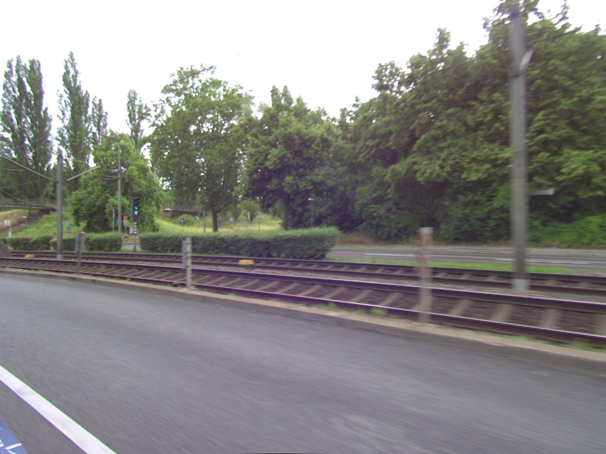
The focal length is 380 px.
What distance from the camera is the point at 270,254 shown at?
17.6 m

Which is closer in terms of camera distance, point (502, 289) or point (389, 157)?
point (502, 289)

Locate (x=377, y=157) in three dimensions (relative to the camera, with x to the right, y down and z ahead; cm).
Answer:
(597, -542, 3083)

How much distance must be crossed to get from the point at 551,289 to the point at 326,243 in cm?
799

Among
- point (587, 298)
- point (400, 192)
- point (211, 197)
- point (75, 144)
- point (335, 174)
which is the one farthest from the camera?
point (75, 144)

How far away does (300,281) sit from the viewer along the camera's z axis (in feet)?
30.8

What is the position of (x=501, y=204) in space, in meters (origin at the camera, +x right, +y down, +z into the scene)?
(10.49, -1.14, 20.66)

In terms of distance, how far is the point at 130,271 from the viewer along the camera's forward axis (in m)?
13.5

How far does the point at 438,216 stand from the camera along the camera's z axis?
25536 millimetres

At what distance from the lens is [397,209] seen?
27223 millimetres

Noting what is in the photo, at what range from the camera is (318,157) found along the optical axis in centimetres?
2761

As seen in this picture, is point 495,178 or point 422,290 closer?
point 422,290

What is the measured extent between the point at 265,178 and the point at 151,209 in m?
36.9

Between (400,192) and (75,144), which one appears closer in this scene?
(400,192)

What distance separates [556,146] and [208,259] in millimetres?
19185

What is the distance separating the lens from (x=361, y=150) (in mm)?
29481

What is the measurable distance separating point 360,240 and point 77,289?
23.4 m

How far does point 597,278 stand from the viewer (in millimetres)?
9260

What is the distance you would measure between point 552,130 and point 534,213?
441 centimetres

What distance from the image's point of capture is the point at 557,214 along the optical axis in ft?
76.3

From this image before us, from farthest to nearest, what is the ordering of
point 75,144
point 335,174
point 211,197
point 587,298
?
point 75,144 > point 211,197 > point 335,174 > point 587,298

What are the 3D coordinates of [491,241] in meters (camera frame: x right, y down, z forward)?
(10.68, 0.83, 22.16)

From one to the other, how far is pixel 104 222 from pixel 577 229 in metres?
55.3
